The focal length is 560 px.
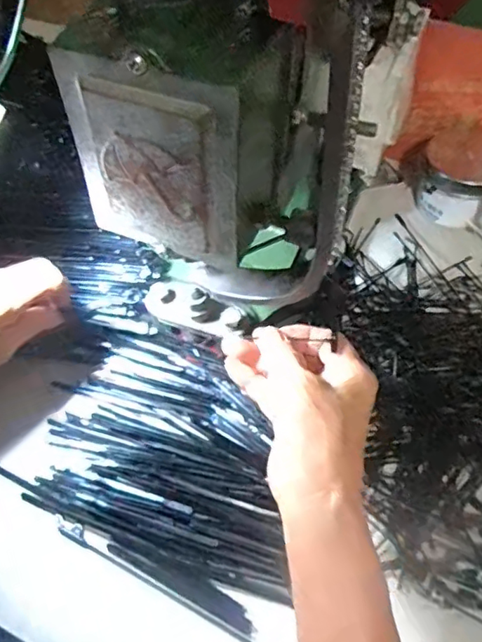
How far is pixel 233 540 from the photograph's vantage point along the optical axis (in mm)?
372

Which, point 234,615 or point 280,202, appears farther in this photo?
point 234,615

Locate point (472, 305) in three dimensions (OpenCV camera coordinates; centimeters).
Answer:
(18.6, -1.4, 46.6)

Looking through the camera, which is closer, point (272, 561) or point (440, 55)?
point (272, 561)

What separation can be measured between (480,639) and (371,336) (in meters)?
0.19

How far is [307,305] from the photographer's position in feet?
1.50

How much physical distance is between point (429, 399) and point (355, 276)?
120 mm

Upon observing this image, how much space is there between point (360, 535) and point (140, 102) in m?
0.23

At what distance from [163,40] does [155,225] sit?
0.10 metres

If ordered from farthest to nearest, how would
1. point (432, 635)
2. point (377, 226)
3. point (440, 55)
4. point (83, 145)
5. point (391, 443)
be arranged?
1. point (377, 226)
2. point (440, 55)
3. point (391, 443)
4. point (432, 635)
5. point (83, 145)

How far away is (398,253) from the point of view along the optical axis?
499mm

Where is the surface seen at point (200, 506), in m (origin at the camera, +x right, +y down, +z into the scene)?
(-0.027, 0.119, 0.380)

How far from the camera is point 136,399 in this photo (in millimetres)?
425

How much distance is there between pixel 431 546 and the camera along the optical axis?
377mm

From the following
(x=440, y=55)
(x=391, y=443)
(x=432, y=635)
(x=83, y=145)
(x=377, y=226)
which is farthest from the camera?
(x=377, y=226)

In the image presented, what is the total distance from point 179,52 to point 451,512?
1.078 feet

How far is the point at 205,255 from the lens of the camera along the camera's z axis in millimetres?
298

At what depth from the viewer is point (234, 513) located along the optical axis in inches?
14.92

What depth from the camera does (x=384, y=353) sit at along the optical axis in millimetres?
436

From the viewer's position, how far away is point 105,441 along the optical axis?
407 mm

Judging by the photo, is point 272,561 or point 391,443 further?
point 391,443

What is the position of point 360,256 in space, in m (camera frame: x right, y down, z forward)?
(0.105, -0.058, 0.496)
